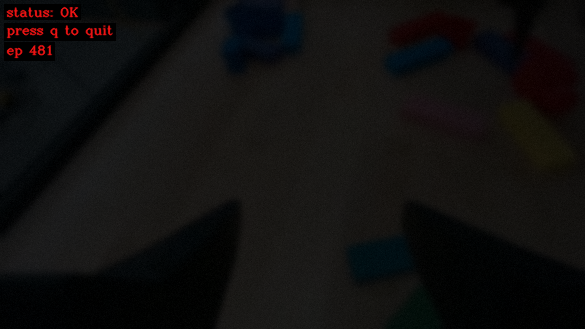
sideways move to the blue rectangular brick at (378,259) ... Right by 5 centimetres
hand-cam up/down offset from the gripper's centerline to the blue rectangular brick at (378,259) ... Down by 8 centimetres
